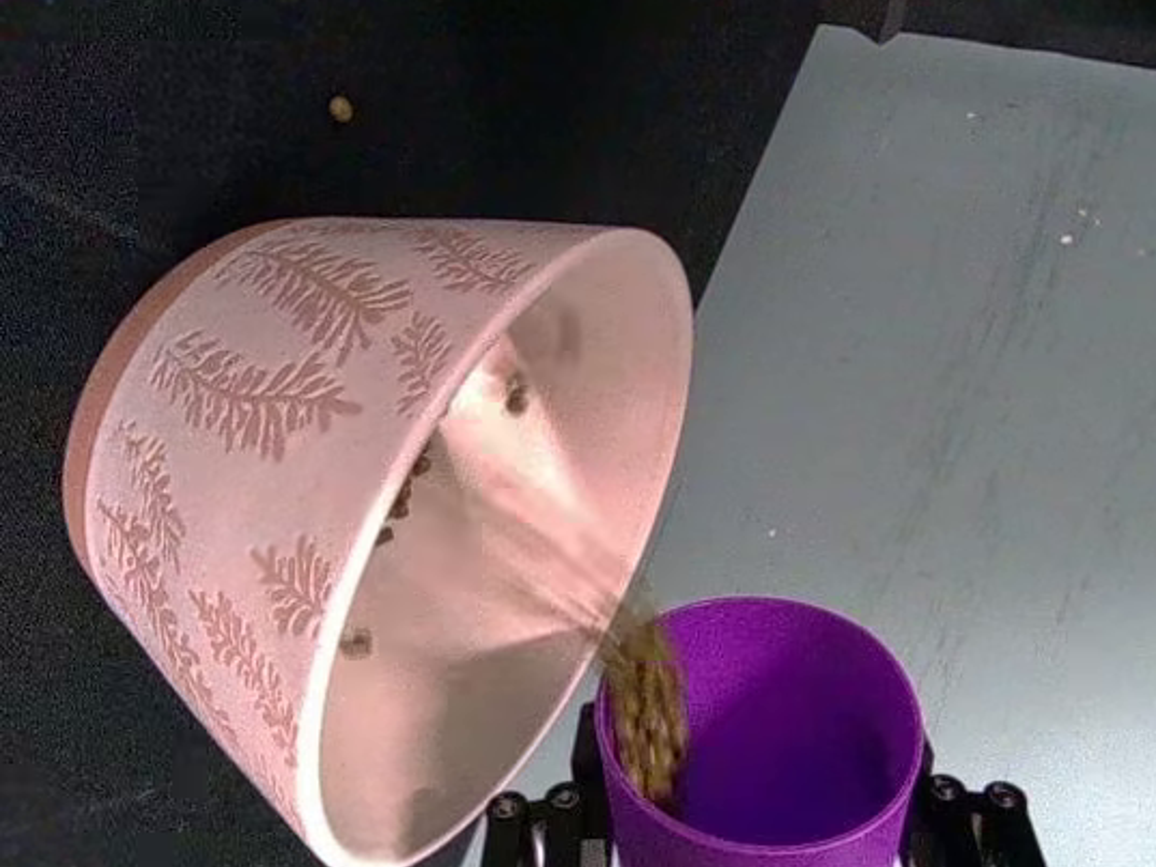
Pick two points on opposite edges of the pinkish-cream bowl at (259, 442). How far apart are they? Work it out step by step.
Physical size ≈ 12.1 cm
Opposite edges: (168, 680), (668, 248)
Apparent size = √((668 - 168)² + (680 - 248)²) = 661 px
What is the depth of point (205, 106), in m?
0.15
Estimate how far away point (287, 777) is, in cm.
12.5
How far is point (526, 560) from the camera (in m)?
0.23
